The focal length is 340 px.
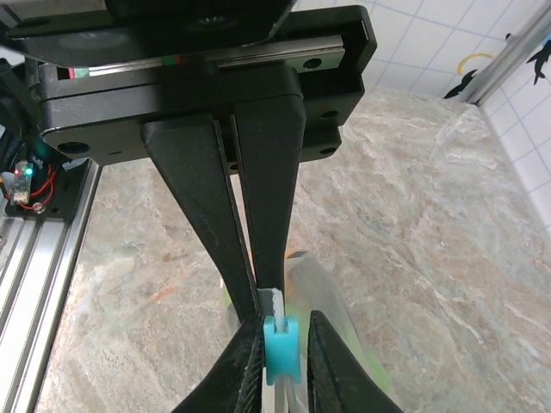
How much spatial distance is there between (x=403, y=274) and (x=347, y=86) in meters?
0.402

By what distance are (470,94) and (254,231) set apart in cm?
85.3

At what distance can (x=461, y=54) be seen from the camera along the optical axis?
2.294 ft

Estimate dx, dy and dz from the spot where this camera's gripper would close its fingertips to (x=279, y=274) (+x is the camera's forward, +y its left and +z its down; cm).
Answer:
(0.9, 0.2, -1.4)

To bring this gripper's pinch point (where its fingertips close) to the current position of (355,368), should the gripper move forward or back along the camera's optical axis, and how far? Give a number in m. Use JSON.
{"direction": "back", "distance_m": 0.032}

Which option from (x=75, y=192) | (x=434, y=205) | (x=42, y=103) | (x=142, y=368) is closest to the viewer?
(x=42, y=103)

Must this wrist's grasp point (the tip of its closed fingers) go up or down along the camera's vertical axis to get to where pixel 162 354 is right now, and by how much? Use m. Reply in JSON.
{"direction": "down", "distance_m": 0.117}

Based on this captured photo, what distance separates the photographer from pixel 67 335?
33.4 centimetres

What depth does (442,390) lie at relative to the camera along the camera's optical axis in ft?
1.294

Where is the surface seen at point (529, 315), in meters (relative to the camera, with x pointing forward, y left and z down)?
(0.479, -0.362, 0.156)

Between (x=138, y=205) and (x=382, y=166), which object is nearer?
(x=138, y=205)

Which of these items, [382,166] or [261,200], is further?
[382,166]

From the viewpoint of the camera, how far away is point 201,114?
94 mm

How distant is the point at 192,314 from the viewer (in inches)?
14.67

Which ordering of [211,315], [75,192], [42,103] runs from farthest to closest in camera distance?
[75,192]
[211,315]
[42,103]

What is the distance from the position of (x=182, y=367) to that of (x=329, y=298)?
186 millimetres

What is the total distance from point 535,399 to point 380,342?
0.686 feet

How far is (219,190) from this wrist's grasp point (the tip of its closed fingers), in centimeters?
4.4

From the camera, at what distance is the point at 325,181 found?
52.0 centimetres

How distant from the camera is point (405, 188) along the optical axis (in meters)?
0.554

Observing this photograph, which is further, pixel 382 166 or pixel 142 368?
pixel 382 166

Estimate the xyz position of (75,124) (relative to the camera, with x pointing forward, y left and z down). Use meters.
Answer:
(0.090, 0.055, -0.022)

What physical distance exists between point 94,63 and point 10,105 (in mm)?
311

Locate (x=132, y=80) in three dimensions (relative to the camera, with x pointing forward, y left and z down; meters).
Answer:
(0.093, 0.041, -0.035)

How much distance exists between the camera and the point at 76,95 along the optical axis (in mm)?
91

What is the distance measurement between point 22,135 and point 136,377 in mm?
274

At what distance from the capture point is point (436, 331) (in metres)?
0.432
